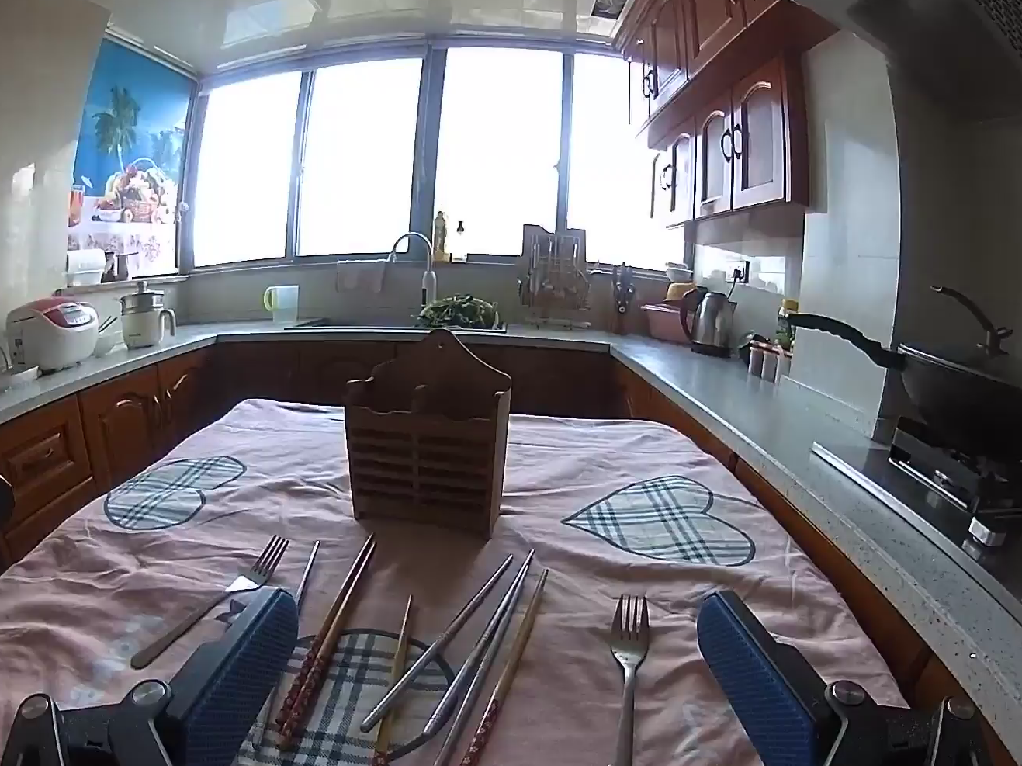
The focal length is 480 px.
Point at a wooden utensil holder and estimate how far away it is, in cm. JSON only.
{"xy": [427, 422], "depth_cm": 41.9}
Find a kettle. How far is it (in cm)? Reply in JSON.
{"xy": [708, 313], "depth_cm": 148.8}
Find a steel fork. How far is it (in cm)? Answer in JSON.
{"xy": [630, 629], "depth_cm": 31.9}
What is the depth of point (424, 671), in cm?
28.2
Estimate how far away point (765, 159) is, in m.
0.90
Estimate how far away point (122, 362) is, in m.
1.05
